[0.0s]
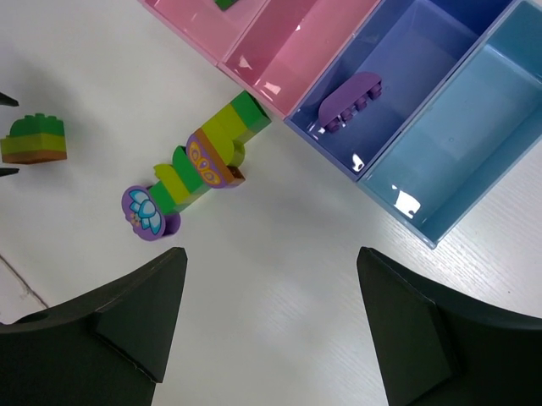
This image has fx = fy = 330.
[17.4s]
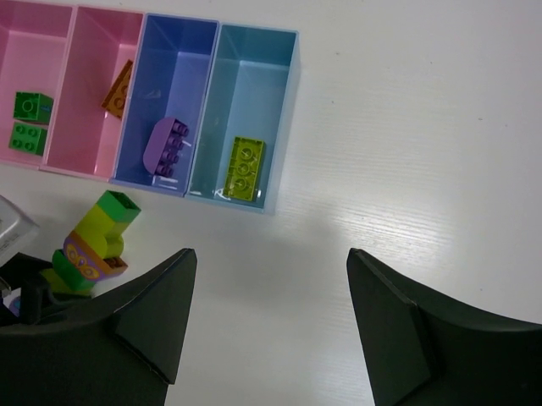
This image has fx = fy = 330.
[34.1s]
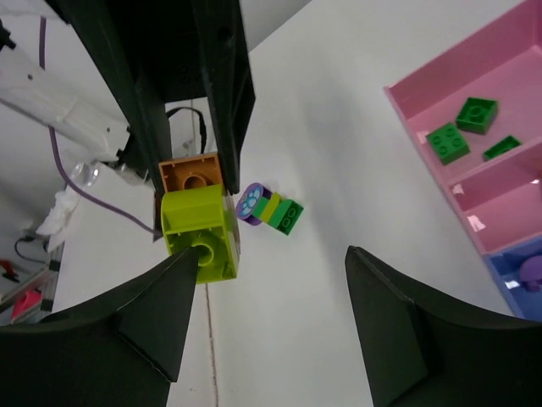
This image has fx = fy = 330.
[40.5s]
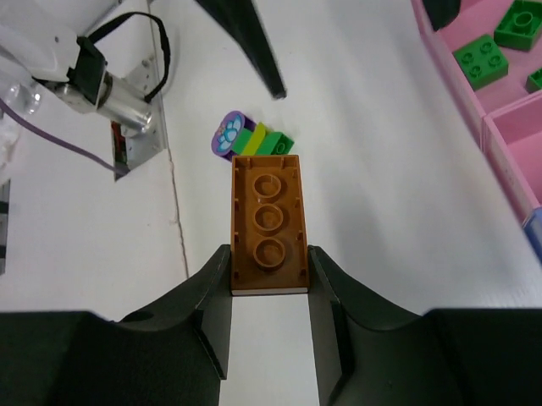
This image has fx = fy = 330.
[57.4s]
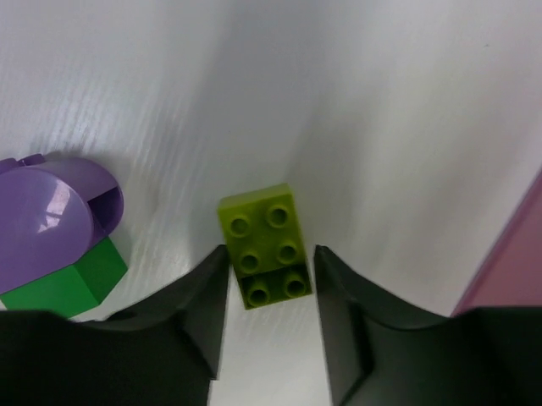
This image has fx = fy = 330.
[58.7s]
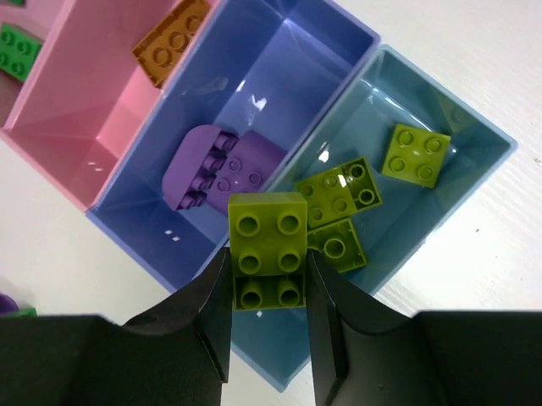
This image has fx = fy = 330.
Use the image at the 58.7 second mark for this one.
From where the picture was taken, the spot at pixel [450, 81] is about 21 centimetres away.
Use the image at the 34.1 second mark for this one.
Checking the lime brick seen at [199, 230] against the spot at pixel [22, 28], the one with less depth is the lime brick seen at [199, 230].
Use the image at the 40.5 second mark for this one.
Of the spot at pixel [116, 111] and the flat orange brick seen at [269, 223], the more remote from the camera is the spot at pixel [116, 111].
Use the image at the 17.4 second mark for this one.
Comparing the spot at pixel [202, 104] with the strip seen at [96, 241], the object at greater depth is the strip seen at [96, 241].
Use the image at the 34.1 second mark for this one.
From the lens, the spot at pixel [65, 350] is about 5 centimetres away.
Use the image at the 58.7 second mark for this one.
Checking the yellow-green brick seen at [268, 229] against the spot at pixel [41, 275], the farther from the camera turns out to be the spot at pixel [41, 275].
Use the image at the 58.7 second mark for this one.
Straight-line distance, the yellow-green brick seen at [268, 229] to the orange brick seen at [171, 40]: 17 centimetres.
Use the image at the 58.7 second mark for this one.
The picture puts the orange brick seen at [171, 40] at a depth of 23 centimetres.
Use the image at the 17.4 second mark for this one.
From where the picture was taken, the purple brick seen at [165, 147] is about 35 centimetres away.
